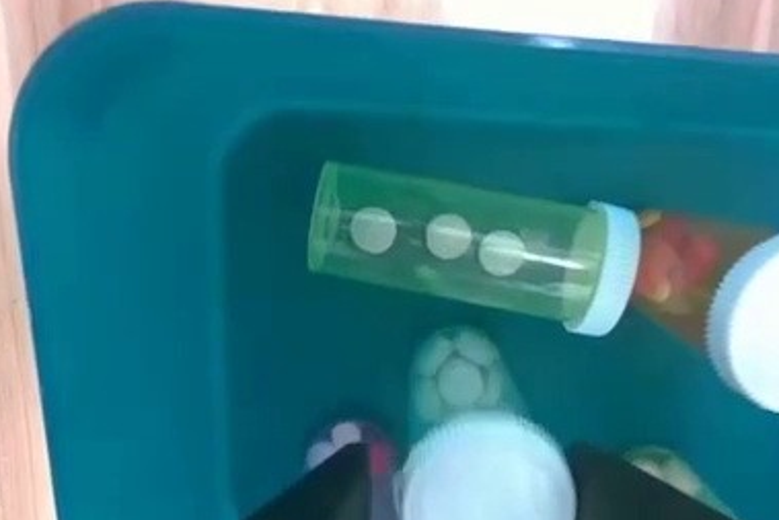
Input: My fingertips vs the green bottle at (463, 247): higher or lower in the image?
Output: The fingertips are lower in the image.
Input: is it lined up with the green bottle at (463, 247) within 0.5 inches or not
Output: Nope.
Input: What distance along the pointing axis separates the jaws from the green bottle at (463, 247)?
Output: Roughly 1.6 inches.
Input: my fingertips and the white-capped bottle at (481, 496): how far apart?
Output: 0.5 inches from the fingertips.
